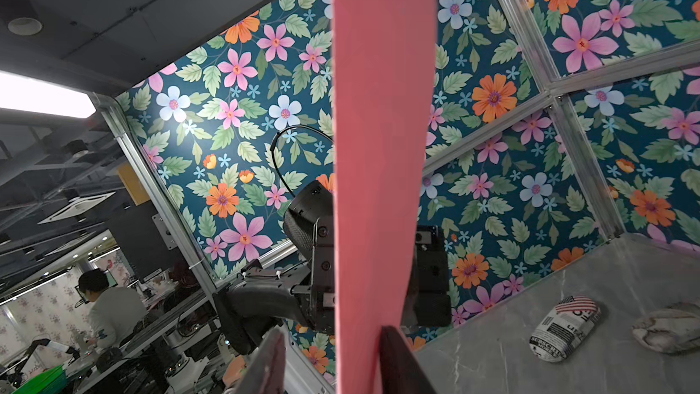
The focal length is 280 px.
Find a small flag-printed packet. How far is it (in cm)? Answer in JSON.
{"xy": [563, 330], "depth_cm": 55.7}
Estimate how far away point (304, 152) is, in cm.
77.1
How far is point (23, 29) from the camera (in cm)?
182.6
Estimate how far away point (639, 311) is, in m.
0.55
